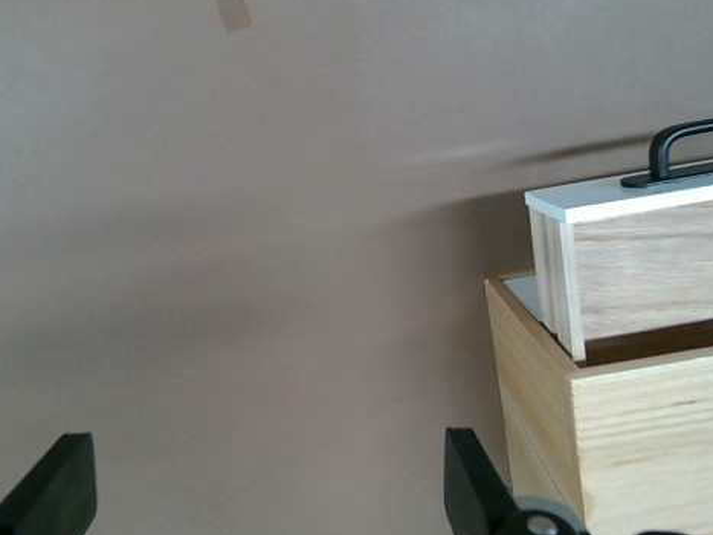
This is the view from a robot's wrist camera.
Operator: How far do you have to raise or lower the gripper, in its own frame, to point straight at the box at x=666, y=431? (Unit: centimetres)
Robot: Go 8.5 centimeters down.
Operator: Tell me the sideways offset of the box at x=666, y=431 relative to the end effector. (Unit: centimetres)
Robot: Looks like 22.8 centimeters to the right.
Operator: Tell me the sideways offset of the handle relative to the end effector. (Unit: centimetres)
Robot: Looks like 23.7 centimeters to the right.
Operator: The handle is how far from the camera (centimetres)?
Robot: About 38.1 centimeters from the camera.
